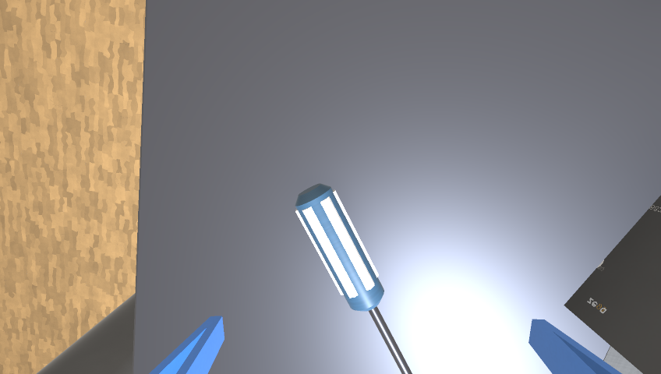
**What is the direct line distance between the spot at pixel <336, 241> and the screwdriver at <345, 257>? Tell me briefly.**
Around 0.7 centimetres.

**How far away from the viewer does the screwdriver at <345, 257> sit? Tell me briefly.**
Somewhere near 12.4 centimetres.

**What is the true 3D distance from the spot at pixel <618, 279> to the spot at pixel <95, 234>? Tell me briefly.**
Around 136.2 centimetres, point to point.

**I need to know if the spot at pixel <179, 308> is closer than 10 centimetres to the camera. (Y/N)**
N.

**Tell me if the spot at pixel <569, 86> is farther away than the spot at pixel <95, 234>. (Y/N)**
N.

